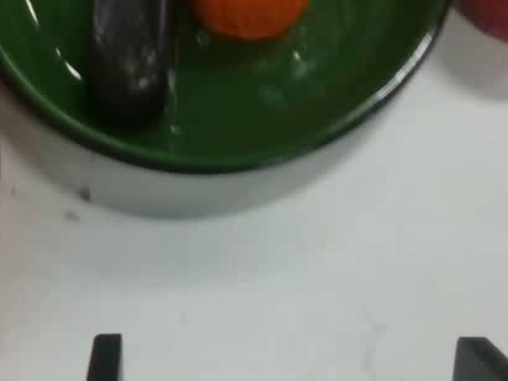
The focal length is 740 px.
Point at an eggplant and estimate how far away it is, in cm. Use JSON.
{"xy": [136, 12], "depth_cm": 32.6}
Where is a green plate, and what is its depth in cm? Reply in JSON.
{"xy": [253, 105], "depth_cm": 34.8}
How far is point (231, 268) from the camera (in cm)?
33.6
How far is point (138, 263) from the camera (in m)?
0.338
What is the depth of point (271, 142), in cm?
33.1
